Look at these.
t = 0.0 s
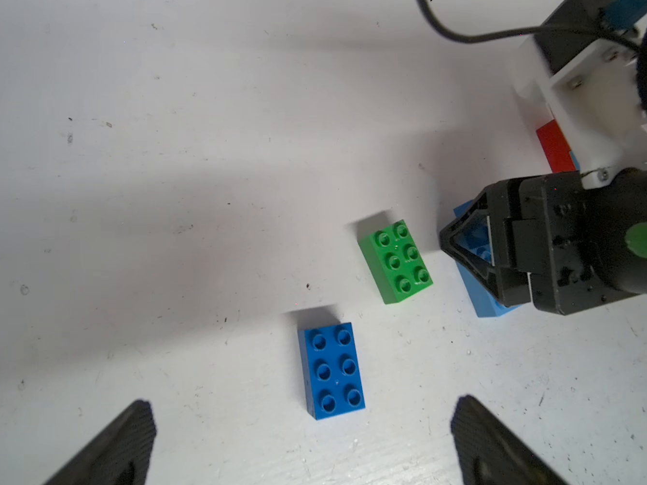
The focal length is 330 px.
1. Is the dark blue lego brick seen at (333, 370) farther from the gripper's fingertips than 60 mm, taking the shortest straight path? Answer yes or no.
Yes
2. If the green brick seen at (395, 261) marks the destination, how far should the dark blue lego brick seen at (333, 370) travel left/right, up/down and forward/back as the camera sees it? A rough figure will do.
Right: 47 mm, up: 59 mm, forward: 30 mm
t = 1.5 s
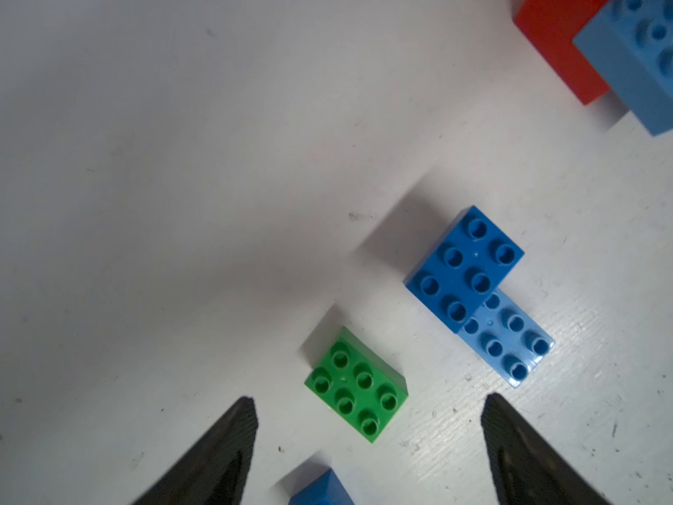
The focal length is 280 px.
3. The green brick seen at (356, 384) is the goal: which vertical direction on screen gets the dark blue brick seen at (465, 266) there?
Down
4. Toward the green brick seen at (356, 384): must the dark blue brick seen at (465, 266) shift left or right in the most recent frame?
Left
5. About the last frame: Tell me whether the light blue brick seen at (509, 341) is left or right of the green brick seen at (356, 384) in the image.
Right
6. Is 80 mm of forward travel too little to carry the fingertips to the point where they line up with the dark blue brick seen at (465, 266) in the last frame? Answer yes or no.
No
